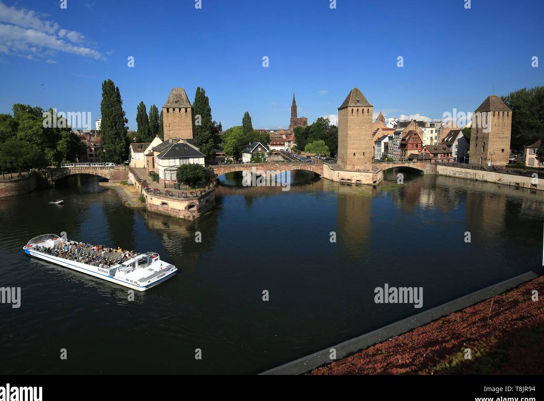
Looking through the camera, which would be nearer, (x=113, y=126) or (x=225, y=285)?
(x=225, y=285)

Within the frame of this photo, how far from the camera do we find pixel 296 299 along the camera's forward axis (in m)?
17.2

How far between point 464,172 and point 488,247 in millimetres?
40229

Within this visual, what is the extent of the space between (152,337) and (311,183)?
4519 centimetres

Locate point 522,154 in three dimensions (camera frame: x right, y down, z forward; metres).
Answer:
(49.00, -8.91, 69.64)

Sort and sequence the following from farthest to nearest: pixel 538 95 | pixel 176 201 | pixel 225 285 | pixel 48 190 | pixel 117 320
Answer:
pixel 538 95 > pixel 48 190 > pixel 176 201 > pixel 225 285 > pixel 117 320

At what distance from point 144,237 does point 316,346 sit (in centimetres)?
1768

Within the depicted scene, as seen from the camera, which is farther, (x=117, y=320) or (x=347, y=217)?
(x=347, y=217)

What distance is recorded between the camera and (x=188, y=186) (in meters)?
37.2

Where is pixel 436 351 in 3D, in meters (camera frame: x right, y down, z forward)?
(4.74, 4.35, 10.26)

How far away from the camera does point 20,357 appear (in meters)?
13.1

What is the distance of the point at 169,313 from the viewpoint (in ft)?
52.2

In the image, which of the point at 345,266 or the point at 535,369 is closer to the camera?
the point at 535,369

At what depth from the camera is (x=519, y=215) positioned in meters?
33.3

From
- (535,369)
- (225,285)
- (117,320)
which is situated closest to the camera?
(535,369)

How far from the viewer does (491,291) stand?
16.1 meters

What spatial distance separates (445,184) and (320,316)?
46689 mm

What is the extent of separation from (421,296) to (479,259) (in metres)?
7.38

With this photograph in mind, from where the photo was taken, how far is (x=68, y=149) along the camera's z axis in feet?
185

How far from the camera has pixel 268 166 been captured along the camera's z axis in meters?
57.8

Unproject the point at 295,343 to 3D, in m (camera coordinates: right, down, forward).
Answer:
(0.89, 5.55, 13.70)

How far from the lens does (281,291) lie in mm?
17954

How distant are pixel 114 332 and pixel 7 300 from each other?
7.13 m
